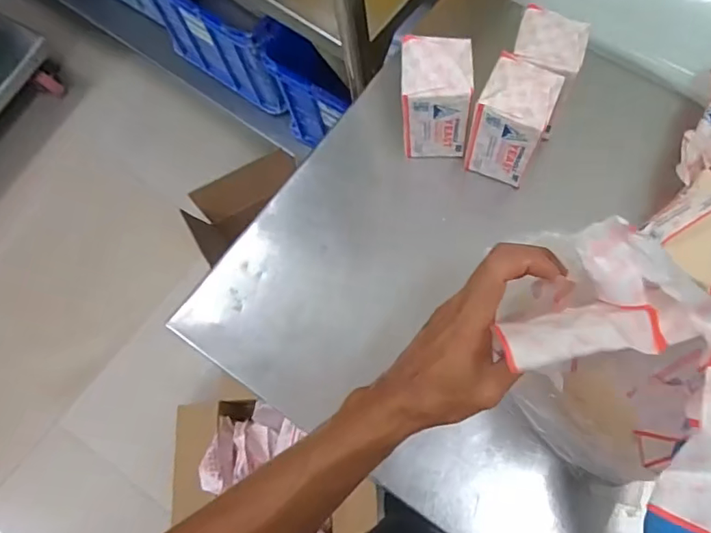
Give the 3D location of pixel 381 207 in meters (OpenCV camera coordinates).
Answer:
(0.031, -0.065, 0.602)

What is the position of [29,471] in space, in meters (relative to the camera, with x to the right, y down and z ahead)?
(-0.827, 0.533, 1.511)

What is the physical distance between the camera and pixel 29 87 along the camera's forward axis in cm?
173.0

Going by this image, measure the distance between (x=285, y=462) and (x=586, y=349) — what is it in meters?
0.20

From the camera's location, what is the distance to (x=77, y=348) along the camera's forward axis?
2.11 m

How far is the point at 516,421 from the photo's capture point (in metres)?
0.52

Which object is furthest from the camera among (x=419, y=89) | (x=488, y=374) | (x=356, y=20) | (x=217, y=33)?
(x=217, y=33)

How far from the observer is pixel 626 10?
688mm

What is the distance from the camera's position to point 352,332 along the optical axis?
0.56 meters

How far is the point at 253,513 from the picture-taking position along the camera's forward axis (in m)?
0.34

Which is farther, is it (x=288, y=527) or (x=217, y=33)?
(x=217, y=33)

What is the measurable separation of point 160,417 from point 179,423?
26.7 centimetres

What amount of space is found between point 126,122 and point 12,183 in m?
0.43

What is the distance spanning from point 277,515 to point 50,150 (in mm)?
1849

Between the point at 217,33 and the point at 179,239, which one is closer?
the point at 217,33

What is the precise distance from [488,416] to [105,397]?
129.9cm

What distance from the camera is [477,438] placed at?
516 millimetres

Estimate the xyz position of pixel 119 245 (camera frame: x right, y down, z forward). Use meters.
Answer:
(-0.816, -0.071, 2.048)

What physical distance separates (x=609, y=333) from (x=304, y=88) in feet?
3.27

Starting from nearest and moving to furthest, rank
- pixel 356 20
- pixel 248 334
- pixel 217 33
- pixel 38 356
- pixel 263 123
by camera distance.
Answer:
pixel 248 334 → pixel 356 20 → pixel 217 33 → pixel 263 123 → pixel 38 356

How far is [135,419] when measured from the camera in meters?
1.56

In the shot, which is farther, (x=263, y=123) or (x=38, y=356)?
(x=38, y=356)

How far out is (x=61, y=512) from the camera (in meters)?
1.54
